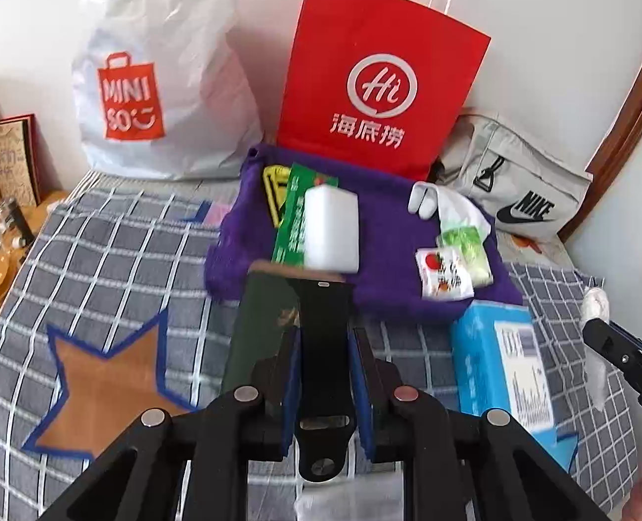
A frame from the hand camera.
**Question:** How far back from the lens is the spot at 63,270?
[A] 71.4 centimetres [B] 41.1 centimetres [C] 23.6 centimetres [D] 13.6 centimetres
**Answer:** C

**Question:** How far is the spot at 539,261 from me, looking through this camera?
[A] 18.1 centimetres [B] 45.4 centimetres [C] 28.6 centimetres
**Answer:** B

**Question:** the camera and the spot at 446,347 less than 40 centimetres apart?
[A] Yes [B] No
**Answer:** A

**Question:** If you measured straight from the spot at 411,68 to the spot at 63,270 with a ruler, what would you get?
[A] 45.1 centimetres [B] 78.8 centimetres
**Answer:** A

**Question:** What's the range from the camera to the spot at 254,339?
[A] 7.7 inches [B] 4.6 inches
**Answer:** A

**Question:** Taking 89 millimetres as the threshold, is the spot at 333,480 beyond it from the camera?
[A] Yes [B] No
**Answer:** A

